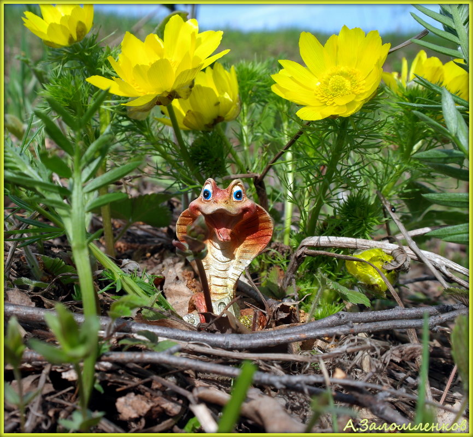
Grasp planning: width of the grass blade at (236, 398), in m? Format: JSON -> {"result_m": 0.004}
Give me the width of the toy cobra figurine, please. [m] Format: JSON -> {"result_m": 0.043}
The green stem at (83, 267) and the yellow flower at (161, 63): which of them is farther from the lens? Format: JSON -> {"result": "yellow flower"}
